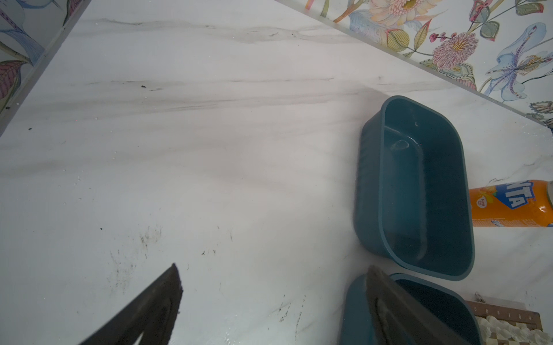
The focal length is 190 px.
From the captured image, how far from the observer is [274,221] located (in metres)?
0.270

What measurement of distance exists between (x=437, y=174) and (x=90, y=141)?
0.529 metres

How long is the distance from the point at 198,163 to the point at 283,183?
0.123m

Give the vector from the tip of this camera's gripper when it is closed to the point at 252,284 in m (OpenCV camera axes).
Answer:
(-0.026, 0.085, 0.148)

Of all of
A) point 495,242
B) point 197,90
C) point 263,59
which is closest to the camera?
point 197,90

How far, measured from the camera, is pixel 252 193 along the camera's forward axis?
27.3cm

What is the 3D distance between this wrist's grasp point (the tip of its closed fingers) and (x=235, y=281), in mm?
171

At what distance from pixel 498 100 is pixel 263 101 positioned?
711mm

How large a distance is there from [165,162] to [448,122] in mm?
454

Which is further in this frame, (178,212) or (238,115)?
(238,115)

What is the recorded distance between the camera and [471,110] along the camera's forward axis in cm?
47.6

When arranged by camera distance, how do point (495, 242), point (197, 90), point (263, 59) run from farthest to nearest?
point (495, 242), point (263, 59), point (197, 90)

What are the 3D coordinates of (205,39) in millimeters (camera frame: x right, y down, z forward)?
(-112, -197, 318)

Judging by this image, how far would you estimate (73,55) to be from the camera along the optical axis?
10.04 inches

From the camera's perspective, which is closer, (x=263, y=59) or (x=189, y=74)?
(x=189, y=74)

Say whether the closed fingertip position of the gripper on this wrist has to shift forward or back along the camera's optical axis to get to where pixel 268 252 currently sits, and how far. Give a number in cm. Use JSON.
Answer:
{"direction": "forward", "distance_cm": 16.3}

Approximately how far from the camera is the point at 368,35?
463 mm

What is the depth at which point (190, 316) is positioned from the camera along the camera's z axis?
8.52 inches

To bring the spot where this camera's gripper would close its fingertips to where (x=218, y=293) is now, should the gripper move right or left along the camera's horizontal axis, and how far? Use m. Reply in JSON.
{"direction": "left", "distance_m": 0.065}

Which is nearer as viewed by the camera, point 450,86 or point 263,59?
point 263,59

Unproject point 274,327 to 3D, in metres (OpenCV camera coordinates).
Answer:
(0.001, 0.182, 0.236)

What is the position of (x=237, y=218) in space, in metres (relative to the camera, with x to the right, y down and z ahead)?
(-0.049, 0.063, 0.258)

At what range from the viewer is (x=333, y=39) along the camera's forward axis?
405 millimetres

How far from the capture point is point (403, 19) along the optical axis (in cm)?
42.5

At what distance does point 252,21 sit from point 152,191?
0.322 m

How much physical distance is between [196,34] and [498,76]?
0.746m

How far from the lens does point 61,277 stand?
0.645 ft
